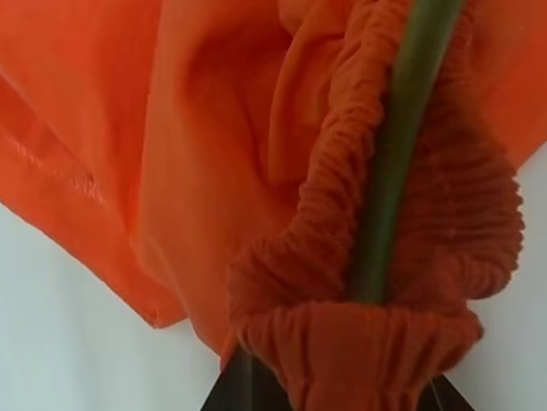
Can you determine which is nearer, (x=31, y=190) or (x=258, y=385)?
(x=258, y=385)

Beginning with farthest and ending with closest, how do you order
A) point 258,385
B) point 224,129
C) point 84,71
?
point 84,71
point 224,129
point 258,385

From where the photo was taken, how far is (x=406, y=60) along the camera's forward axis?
2.46 inches

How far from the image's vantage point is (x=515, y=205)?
0.217 feet

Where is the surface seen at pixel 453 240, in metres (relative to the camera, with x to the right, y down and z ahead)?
(0.021, 0.004, 0.066)

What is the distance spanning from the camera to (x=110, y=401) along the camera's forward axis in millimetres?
173

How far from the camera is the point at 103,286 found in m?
0.17

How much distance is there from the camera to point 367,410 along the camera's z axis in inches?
2.30

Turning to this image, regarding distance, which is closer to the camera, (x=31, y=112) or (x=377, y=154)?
(x=377, y=154)

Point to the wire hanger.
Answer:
(414, 96)

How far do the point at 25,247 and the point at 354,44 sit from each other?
155 millimetres

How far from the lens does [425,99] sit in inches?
2.48

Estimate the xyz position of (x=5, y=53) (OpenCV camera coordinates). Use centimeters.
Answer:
(-6.8, -3.9, 14.9)

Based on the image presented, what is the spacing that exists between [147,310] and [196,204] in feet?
0.25

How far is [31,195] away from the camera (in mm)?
171

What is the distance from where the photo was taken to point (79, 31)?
0.14m

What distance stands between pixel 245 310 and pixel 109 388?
12.6 cm

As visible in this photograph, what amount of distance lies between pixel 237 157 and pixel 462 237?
4.2 centimetres
